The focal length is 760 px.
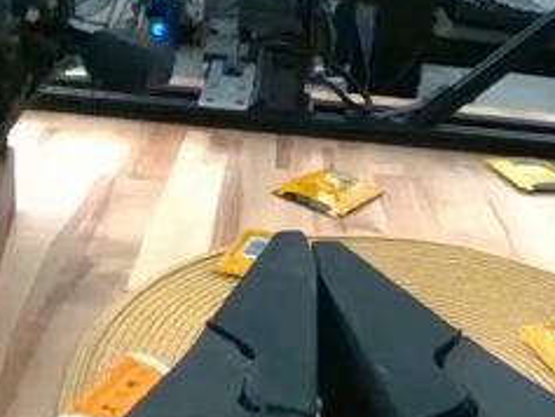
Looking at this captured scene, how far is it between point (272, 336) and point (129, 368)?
31.5 centimetres

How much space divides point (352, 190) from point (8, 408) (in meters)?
0.356

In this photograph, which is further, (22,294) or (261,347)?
(22,294)

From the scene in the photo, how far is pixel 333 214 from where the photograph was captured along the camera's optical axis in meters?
0.615

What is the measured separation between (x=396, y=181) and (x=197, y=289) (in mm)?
260

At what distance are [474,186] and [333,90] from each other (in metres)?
0.207

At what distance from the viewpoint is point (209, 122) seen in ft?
2.500

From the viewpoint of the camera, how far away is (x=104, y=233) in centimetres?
54.7

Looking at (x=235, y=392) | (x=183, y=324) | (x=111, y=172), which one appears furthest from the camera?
(x=111, y=172)

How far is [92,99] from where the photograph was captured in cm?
75.8

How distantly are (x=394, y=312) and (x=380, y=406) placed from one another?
0.51 inches

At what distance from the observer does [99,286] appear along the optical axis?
1.596 ft

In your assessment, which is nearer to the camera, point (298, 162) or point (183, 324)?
point (183, 324)

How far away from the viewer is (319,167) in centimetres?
68.8

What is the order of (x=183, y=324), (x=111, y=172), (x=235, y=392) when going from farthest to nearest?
1. (x=111, y=172)
2. (x=183, y=324)
3. (x=235, y=392)

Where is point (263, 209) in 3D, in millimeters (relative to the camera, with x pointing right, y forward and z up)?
(-12, 607, 0)

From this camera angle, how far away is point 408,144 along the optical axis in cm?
77.4

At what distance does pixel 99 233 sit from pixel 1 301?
0.102m

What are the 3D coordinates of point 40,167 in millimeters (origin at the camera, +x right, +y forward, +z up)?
(-199, 628, 35)

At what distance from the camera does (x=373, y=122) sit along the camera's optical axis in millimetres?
772

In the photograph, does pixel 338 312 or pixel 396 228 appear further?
pixel 396 228

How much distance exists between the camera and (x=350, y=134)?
2.522 feet

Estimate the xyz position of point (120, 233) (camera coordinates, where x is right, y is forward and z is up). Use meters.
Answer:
(-0.114, 0.550, -0.017)
